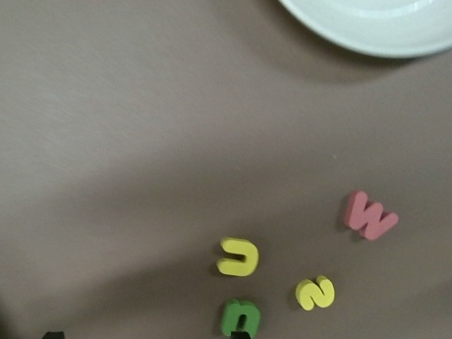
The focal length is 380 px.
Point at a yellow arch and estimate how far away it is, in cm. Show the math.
Location: (239, 256)
Edges: (236, 275), (240, 239)
Apparent size = √((240 − 236)² + (275 − 239)²) = 36 px
True size ≈ 2.4 cm
Distance = focal length × true size ÷ apparent size = 380 × 2.4 ÷ 36 = 25.3 cm
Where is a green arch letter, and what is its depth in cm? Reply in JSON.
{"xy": [239, 318], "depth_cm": 26.1}
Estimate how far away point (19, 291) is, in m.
0.244
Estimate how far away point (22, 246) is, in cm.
24.0
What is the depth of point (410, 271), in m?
0.271
